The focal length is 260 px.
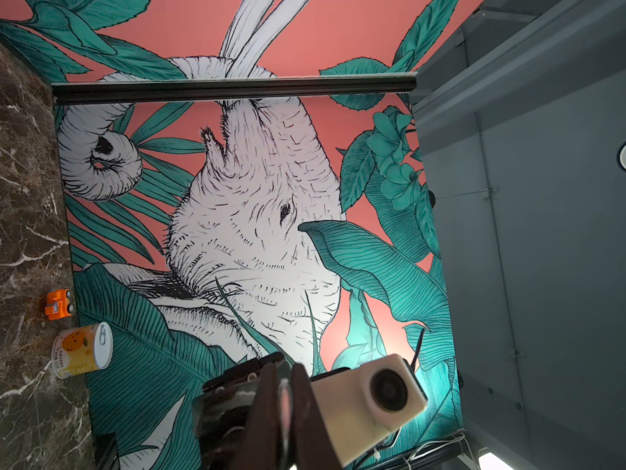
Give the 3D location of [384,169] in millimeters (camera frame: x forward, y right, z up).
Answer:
(812, 207, 185)

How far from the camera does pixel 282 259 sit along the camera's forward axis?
701 millimetres

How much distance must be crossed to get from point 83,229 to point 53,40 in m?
0.35

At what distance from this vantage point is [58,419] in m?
0.39

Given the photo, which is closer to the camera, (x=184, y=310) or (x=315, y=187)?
(x=184, y=310)

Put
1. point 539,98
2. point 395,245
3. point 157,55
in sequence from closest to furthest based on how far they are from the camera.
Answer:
1. point 157,55
2. point 395,245
3. point 539,98

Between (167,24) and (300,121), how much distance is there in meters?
0.37

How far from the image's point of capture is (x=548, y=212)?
240.7 cm

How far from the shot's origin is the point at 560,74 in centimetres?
218.7

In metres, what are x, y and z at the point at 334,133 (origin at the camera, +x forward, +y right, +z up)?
(0.767, 0.057, 0.276)

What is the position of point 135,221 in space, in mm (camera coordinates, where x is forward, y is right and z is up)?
(585, -427, 31)

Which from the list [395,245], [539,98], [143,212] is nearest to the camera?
[143,212]

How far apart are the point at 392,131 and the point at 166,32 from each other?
63.9 cm

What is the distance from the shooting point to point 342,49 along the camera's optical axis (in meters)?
0.64

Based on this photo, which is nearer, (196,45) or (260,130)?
(196,45)

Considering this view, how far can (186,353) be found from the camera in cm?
61.4

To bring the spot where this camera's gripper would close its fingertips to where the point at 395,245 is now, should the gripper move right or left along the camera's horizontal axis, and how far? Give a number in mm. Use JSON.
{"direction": "right", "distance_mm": 247}

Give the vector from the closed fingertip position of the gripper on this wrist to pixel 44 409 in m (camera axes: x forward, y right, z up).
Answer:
(0.265, -0.396, -0.200)

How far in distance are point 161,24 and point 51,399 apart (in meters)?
0.63

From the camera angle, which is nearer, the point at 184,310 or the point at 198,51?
the point at 198,51

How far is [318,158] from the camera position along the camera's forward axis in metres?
0.75

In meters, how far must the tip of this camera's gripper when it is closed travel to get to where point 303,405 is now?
0.02

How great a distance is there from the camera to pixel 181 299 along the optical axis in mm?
613

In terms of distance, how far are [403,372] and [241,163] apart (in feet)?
2.02

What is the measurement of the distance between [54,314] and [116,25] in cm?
48.4

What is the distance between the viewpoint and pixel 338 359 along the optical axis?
2.426 ft

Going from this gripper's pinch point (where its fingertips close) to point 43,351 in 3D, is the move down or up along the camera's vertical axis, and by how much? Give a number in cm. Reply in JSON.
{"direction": "down", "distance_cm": 12.3}
